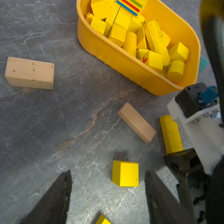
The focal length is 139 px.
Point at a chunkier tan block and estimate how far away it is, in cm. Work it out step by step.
Location: (29, 74)
Edges: (28, 87), (32, 60)
Size in pixels = √((32 - 28)² + (87 - 60)²) = 27 px
Real size ≈ 3.9 cm
Depth = focal length × real size / size in pixels = 139 × 3.9 / 27 = 20.1 cm
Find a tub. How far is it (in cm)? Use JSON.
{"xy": [121, 61], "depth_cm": 23.3}
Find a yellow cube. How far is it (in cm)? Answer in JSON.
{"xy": [125, 172], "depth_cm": 19.9}
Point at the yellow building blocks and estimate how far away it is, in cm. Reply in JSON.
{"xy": [130, 28], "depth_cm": 29.5}
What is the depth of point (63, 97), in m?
0.229
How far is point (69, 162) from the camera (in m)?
0.206
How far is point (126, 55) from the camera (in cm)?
21.3
